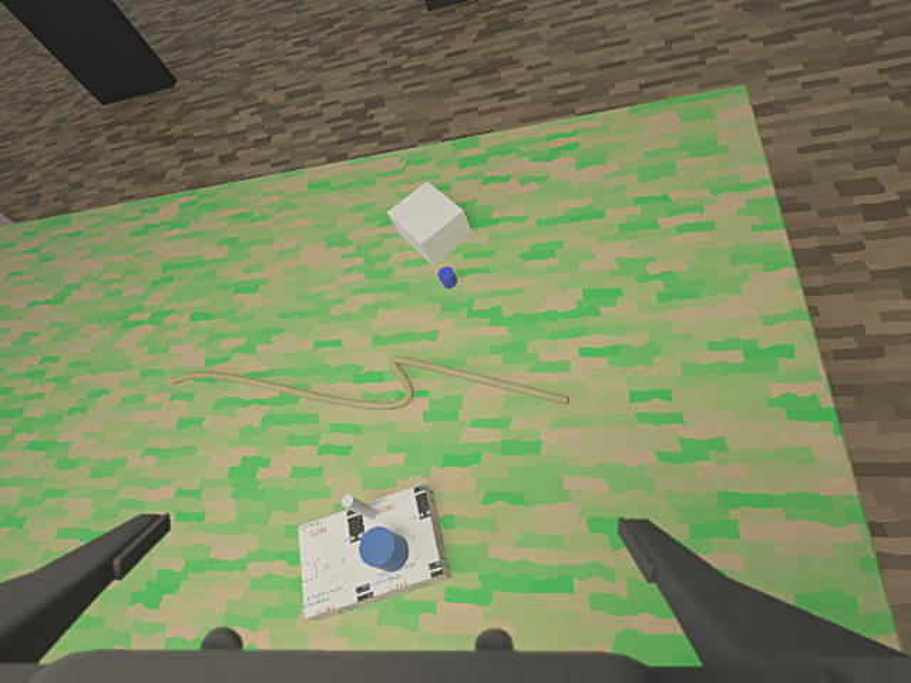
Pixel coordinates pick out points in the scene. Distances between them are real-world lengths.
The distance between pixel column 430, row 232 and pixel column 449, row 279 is 4.7 cm.
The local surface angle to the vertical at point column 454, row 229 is 1 degree.
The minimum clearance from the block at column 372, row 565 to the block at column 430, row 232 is 21.1 cm.
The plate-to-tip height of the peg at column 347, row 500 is 3.8 cm.
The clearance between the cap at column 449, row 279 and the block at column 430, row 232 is 2.1 cm.
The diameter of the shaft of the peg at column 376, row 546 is 2.4 cm.
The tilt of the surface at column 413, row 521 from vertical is 90 degrees.
